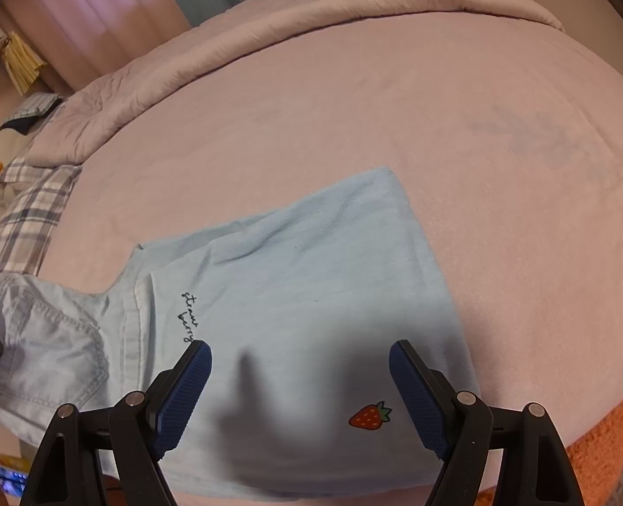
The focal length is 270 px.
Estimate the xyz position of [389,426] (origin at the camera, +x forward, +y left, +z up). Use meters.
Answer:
(0.107, -0.038, -0.082)

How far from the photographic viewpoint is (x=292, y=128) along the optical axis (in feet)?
0.841

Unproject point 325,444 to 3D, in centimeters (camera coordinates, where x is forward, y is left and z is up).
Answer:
(11.1, -0.8, -9.5)

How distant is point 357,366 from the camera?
12.9 centimetres

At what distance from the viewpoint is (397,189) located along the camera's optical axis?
0.510 ft

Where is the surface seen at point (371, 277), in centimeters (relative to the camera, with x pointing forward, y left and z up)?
(14.5, -3.2, -1.3)

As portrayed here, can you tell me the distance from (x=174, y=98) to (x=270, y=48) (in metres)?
0.250

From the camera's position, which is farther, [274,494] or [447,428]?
[274,494]

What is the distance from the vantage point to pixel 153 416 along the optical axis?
0.194 ft

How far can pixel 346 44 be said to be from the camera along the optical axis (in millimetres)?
356

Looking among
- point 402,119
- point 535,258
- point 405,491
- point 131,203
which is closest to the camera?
point 405,491

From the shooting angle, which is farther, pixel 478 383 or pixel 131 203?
pixel 131 203

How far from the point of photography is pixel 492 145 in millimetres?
171

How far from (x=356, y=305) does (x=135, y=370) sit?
0.165 m

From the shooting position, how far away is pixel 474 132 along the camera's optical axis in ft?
0.601

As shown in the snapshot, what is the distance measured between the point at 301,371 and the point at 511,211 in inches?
6.51

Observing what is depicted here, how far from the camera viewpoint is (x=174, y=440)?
63 mm

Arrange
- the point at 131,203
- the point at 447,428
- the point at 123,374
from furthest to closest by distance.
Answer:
the point at 131,203 → the point at 123,374 → the point at 447,428

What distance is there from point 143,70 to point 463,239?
1.094 metres

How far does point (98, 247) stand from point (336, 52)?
1.508ft

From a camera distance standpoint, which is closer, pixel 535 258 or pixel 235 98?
pixel 535 258

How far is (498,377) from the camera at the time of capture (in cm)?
10.3

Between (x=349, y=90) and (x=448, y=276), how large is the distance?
236 mm
